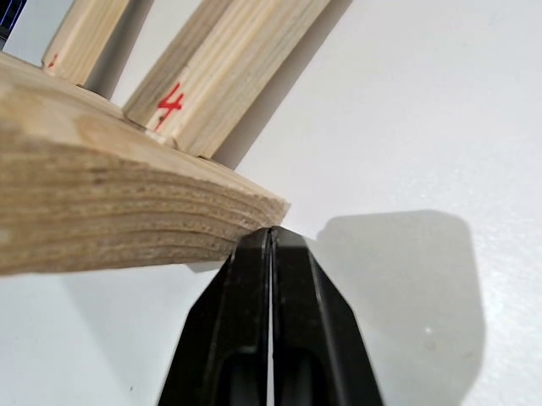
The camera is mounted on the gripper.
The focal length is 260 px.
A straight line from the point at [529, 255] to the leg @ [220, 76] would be 11.9 cm long.
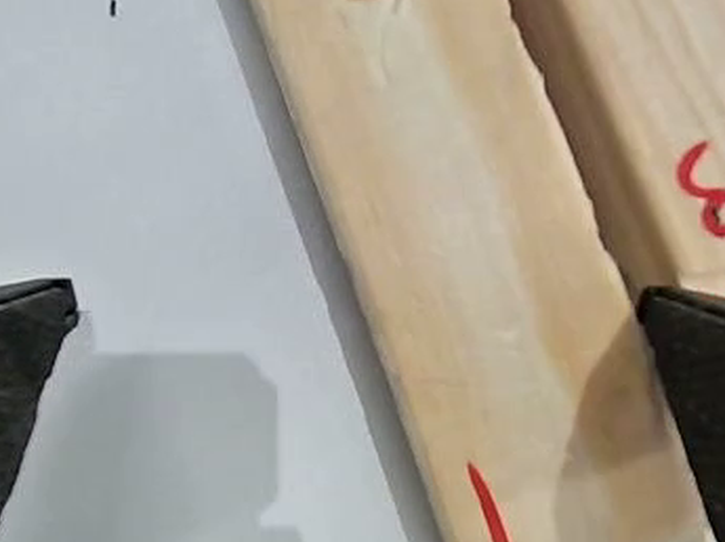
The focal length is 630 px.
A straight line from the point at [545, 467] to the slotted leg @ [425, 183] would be 4.8 cm long.
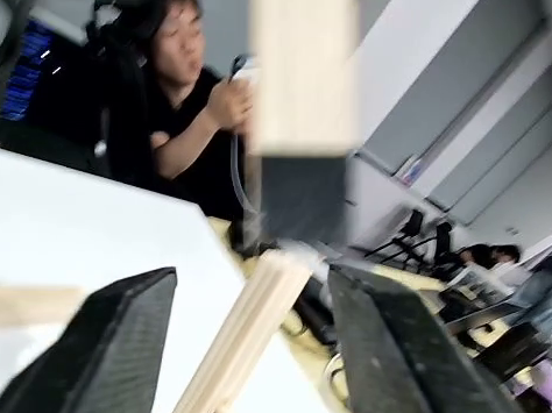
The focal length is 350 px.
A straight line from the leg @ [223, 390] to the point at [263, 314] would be 4.9 cm long.
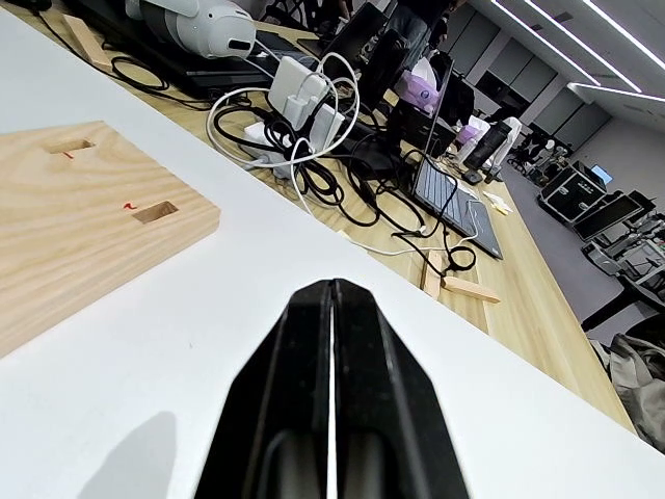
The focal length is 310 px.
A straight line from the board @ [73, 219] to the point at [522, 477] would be 41.5 cm long.
